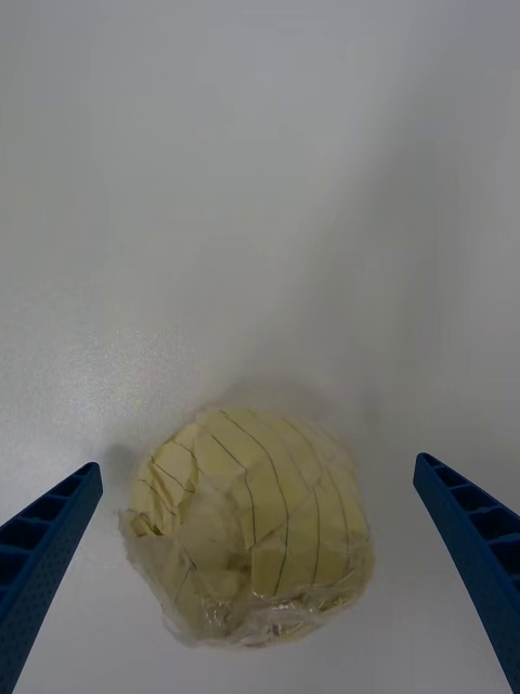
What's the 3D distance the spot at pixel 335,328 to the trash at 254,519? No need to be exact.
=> 79 millimetres
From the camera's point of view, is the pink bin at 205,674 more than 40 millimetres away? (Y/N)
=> no pink bin in view
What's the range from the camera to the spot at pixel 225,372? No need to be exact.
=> 151 millimetres
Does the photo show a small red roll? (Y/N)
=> N
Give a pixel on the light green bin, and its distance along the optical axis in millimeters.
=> not in view
